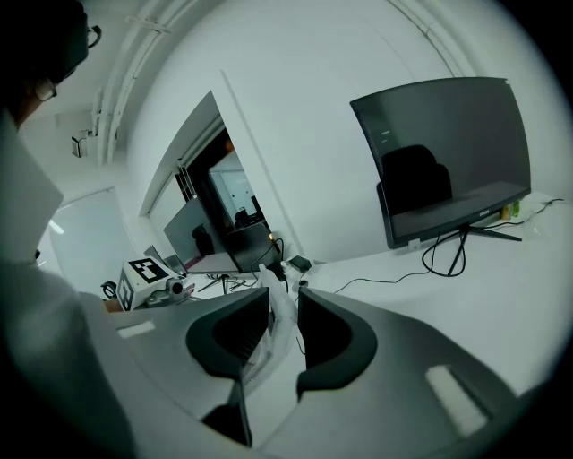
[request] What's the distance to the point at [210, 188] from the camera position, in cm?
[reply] 109 cm
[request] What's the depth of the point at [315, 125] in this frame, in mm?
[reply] 449 mm
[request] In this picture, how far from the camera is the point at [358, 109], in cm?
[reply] 22 cm
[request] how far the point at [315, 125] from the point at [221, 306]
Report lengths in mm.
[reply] 598 mm
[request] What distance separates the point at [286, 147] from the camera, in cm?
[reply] 52 cm
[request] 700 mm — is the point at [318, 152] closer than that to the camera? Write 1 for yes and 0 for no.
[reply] 1
